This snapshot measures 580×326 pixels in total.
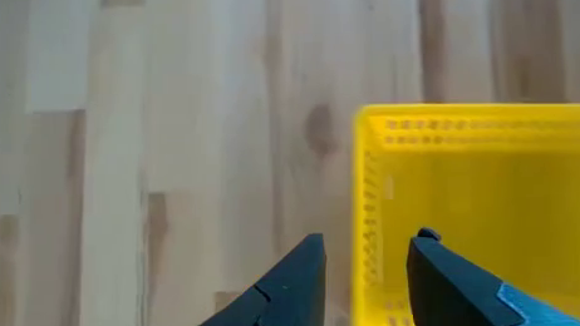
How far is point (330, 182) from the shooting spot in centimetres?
25.1

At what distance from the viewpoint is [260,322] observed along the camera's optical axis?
0.199 ft

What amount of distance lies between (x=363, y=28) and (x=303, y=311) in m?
0.23

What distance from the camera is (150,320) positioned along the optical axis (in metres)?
0.26

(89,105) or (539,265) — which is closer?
(539,265)

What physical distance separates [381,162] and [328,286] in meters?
0.08

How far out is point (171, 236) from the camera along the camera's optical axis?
0.26m

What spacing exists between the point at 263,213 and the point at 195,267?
5.4 cm

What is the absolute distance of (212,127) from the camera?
267 mm

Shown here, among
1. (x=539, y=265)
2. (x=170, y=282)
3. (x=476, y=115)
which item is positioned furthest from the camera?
(x=170, y=282)

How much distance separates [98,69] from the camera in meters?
0.29

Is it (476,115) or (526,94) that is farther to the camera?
(526,94)

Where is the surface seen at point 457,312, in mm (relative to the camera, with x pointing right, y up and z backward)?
(30, -27, -70)

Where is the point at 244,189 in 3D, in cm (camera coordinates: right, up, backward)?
(-2.8, -1.7, -25.9)

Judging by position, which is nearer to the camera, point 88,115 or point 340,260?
point 340,260

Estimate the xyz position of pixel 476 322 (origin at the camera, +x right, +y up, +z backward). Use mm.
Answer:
(31, -26, -63)

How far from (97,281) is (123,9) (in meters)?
0.18

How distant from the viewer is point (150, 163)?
27.0 cm

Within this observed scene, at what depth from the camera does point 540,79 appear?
240 mm

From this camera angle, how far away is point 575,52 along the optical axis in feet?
0.78

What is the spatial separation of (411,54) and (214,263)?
17.9 cm

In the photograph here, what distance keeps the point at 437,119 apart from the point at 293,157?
0.09 meters

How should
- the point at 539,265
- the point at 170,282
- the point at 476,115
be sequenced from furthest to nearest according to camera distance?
the point at 170,282 → the point at 539,265 → the point at 476,115
